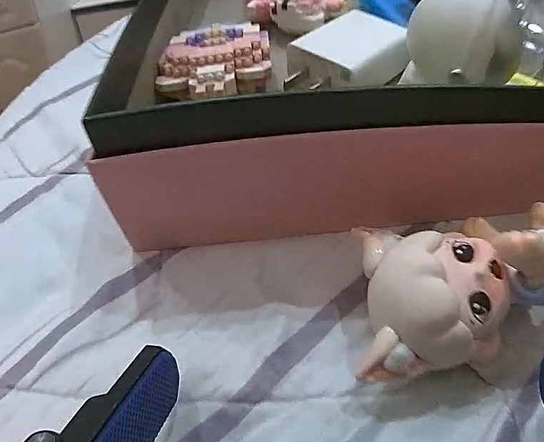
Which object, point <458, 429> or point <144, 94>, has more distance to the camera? point <144, 94>
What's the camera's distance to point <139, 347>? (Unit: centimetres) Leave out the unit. 13.3
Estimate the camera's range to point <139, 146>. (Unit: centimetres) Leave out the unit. 12.2
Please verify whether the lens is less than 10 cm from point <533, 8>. Nope
